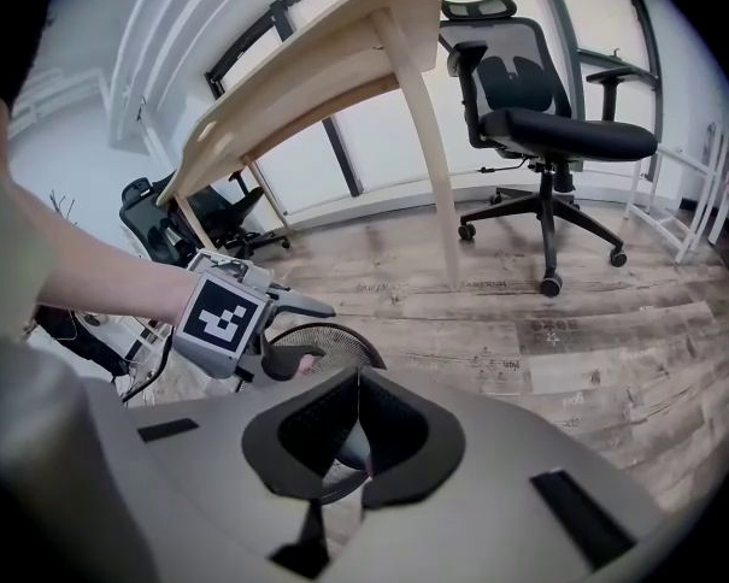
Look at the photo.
Query: Can you see whether the spot at (398,147) or the spot at (442,165) is farther from the camera?
Result: spot at (398,147)
Query: How far from the camera would you say the spot at (500,196) is? (in m)
Result: 0.732
Query: Farther one, the spot at (498,242) or the spot at (217,283)?
Result: spot at (498,242)
Query: Tell me how far into the scene the spot at (230,233) sits, measured from the camera. (in m)
Result: 1.078
Query: From the camera, how far is the spot at (522,336)? (in m)
Result: 0.371
Query: Length of the straight line joining the spot at (398,147) and the spot at (500,196)? (in m)
Result: 0.769
